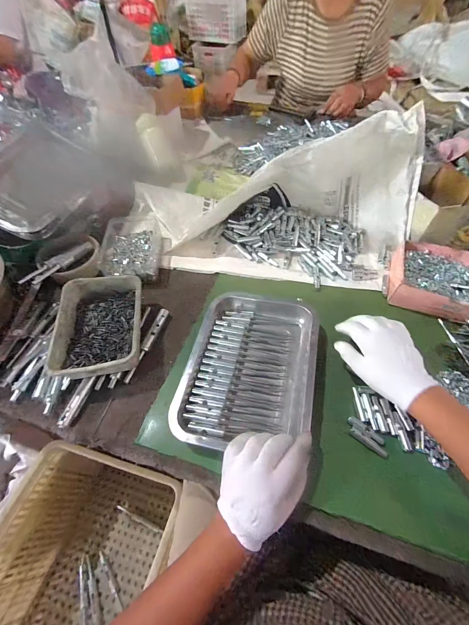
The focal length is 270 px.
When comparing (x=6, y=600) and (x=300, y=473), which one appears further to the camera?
(x=6, y=600)

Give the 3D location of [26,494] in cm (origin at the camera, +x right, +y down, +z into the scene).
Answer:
(-47.3, 41.6, 63.2)

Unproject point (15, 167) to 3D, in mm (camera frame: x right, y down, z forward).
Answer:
(-449, -296, 592)

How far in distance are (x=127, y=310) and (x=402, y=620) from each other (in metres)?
0.61

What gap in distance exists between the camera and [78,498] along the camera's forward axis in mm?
780

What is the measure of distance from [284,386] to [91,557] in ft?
2.68

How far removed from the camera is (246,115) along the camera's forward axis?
3.264ft

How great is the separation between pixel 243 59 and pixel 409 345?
1256 millimetres

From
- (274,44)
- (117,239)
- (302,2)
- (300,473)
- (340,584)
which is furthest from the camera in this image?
(274,44)

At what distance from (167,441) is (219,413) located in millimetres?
84

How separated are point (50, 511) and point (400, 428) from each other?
35.20 inches

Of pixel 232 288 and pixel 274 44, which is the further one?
pixel 274 44

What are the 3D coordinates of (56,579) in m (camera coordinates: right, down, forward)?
(-0.484, 0.732, 0.744)

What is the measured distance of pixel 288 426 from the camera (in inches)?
14.81

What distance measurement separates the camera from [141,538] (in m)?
0.78

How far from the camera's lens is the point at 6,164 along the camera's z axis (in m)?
0.58

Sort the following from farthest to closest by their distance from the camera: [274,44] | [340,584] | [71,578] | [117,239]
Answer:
[274,44]
[71,578]
[117,239]
[340,584]

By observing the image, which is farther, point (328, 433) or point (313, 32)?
point (313, 32)

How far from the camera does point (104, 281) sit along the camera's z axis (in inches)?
19.66

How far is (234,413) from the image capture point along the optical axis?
38.9 centimetres

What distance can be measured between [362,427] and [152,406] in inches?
12.15

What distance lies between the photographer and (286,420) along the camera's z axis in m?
0.39

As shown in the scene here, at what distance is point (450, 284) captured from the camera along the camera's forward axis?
1.606 feet
